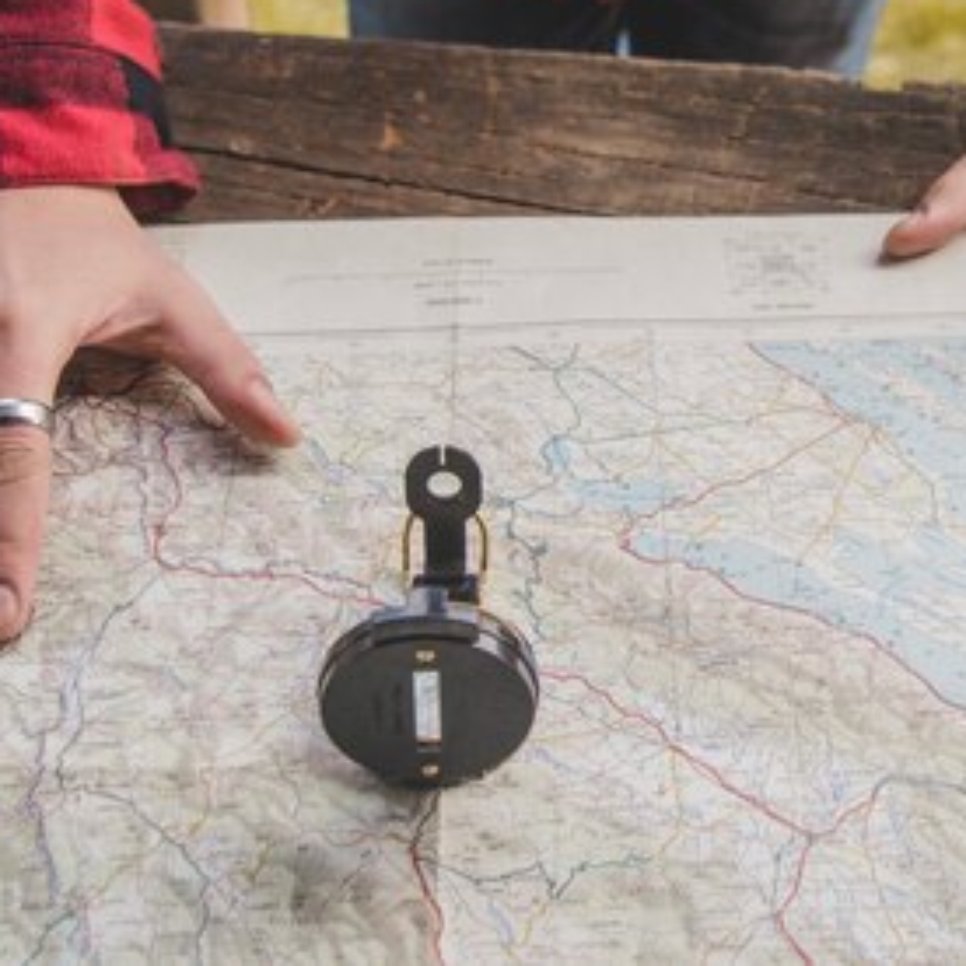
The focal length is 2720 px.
Depth-wise, the black compass @ (432, 652) or the spot at pixel (467, 295): which comes first?
A: the black compass @ (432, 652) B: the spot at pixel (467, 295)
A
Depth reading at the shirt cuff @ (29, 124)?
A: 213.5 cm B: 309.0 cm C: 102.0 cm D: 147.6 cm
C
Distance of the spot at pixel (652, 162) from the lens?
A: 243.7 cm B: 112.7 cm C: 527.0 cm
B
Between the black compass @ (432, 652) and the shirt cuff @ (29, 124), what's the distance?
A: 20.5 cm B: 13.8 cm C: 30.3 cm
C
Please report the distance between the lens and the spot at pixel (8, 547).
A: 89.9 cm B: 158.4 cm C: 279.0 cm
A
depth from camera for the spot at pixel (232, 666)
A: 187.9 cm B: 41.2 cm C: 88.0 cm
C
